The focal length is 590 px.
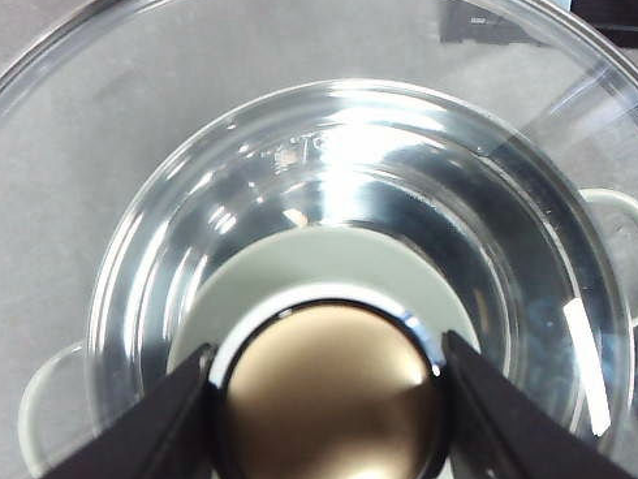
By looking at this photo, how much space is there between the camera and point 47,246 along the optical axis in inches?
16.12

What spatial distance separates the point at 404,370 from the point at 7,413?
1.210 feet

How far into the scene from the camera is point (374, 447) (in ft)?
0.346

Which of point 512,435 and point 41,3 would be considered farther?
point 41,3

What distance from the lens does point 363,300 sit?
0.106 m

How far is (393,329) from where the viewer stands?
10.5 centimetres

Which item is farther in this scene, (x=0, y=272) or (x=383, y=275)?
(x=0, y=272)

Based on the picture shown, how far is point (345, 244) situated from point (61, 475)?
0.073 metres

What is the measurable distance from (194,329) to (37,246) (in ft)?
1.052

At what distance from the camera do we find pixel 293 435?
10.3 cm

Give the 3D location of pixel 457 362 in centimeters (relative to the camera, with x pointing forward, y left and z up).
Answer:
(11.1, -2.6, -2.3)

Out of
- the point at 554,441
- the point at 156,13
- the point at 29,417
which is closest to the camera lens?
the point at 554,441

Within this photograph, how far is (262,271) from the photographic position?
132mm

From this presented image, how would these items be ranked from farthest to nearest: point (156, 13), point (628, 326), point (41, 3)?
point (41, 3) → point (628, 326) → point (156, 13)

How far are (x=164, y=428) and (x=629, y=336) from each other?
181 mm

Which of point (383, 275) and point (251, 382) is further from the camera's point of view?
point (383, 275)

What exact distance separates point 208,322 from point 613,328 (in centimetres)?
15.8

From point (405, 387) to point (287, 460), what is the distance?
24 mm

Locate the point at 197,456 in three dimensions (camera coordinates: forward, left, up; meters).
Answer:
(0.105, 0.021, -0.037)

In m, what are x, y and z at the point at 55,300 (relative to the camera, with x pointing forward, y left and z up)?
(0.404, 0.175, -0.040)

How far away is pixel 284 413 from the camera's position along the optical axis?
0.103 m

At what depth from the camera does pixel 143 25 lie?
0.168 meters

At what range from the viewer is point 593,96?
0.601 ft
